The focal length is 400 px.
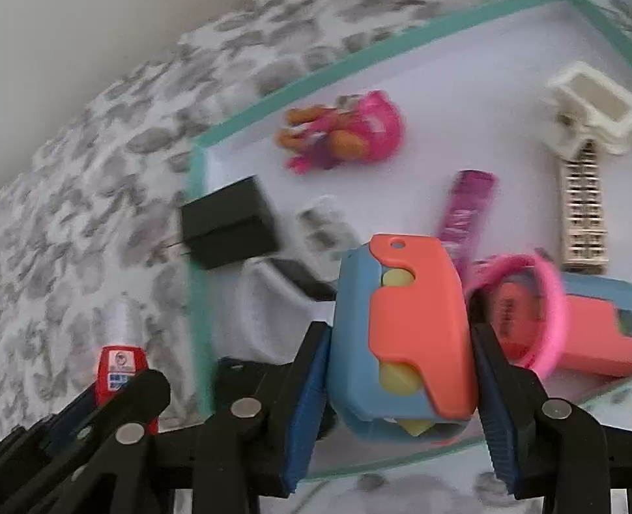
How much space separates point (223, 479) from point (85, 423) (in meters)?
0.093

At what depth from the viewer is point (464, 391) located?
0.094 m

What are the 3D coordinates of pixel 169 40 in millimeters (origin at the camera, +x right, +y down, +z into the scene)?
(-220, -291, 477)

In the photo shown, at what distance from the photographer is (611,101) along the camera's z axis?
147mm

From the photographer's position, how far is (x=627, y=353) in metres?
0.121

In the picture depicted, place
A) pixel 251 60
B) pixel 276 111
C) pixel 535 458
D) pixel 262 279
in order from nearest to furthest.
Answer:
pixel 535 458 → pixel 262 279 → pixel 276 111 → pixel 251 60

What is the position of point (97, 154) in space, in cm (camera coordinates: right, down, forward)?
(-27.7, -11.7, 43.4)

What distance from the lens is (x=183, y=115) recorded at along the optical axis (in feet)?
1.110

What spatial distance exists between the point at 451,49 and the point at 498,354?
21.8cm

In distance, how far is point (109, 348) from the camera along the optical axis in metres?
0.156

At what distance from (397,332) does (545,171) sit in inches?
5.49

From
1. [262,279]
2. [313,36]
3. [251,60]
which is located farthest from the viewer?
[251,60]

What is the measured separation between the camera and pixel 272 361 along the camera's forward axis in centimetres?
20.2

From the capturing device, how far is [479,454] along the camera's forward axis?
15.7 centimetres

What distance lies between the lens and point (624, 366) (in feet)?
0.399

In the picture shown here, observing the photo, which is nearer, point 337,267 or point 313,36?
point 337,267

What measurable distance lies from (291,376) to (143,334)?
0.231 metres

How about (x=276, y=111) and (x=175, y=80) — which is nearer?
(x=276, y=111)

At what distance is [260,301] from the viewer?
8.69 inches

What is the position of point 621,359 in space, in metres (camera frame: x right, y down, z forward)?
(0.118, 0.044, 0.121)

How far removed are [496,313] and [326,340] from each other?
0.265 feet

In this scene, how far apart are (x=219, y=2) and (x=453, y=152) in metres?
0.409

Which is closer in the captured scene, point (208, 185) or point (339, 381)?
point (339, 381)
